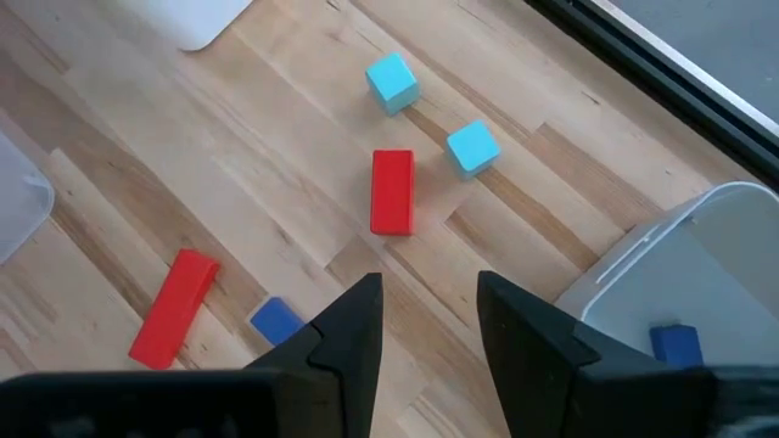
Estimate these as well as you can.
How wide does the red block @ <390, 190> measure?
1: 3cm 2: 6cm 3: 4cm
1

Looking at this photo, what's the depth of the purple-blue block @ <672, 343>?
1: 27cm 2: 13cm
1

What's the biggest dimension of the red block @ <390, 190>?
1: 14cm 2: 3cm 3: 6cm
3

